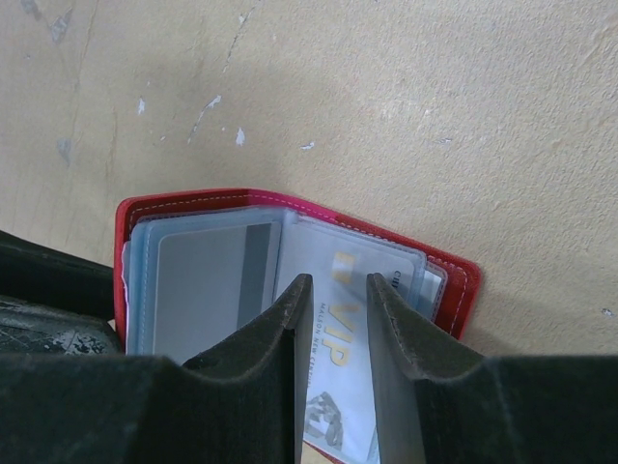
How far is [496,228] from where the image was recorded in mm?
130

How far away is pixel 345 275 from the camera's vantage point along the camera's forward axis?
0.158m

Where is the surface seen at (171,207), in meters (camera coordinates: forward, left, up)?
(0.139, 0.044, 0.008)

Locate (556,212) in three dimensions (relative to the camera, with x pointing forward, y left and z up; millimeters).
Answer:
(119, -74, 6)

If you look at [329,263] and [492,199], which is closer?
[492,199]

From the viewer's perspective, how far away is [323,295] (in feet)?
0.537

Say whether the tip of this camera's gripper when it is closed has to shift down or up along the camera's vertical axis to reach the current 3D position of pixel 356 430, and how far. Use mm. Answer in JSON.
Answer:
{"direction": "down", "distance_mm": 60}

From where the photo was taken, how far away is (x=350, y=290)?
0.157 m

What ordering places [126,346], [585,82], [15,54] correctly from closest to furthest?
[585,82] → [126,346] → [15,54]

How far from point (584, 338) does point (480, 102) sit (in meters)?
0.079

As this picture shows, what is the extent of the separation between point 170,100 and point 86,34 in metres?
0.079

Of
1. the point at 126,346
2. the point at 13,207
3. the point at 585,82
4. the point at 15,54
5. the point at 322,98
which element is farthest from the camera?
the point at 13,207

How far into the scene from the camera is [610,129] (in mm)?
109

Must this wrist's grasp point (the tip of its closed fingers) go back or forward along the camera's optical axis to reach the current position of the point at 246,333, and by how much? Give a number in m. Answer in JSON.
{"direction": "back", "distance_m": 0.056}

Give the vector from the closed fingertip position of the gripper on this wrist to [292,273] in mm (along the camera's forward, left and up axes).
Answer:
(23, 18, 1)

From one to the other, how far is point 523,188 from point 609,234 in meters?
0.027

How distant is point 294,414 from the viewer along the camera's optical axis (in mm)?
94

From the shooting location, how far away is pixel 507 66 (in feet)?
0.399

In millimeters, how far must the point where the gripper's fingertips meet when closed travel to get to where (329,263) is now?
14

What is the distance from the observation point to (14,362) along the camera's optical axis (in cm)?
3.6

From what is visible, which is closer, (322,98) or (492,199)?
(492,199)

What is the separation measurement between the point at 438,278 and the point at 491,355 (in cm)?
3.2

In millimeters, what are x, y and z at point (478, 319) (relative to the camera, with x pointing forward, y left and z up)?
(138, -58, -30)

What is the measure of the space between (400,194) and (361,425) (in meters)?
0.090

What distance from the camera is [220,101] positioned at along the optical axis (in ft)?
0.628

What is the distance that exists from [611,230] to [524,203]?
0.081 feet

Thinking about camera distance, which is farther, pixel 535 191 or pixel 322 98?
pixel 322 98
